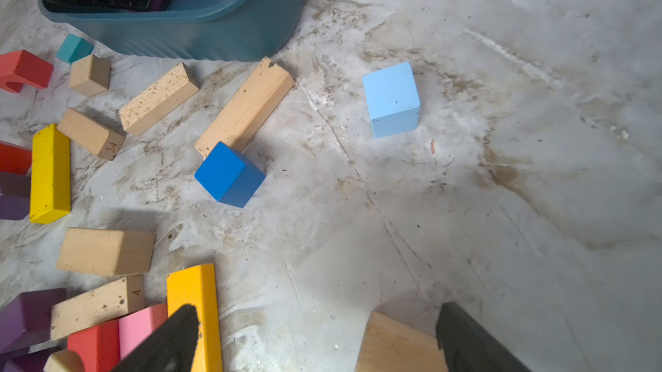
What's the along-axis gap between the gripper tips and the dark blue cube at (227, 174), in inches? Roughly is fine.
4 in

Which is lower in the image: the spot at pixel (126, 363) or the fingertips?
the spot at pixel (126, 363)

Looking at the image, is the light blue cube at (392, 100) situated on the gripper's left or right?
right

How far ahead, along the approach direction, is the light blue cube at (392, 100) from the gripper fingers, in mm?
92 mm

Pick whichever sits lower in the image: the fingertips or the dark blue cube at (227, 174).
the fingertips

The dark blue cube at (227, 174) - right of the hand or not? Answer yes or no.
no

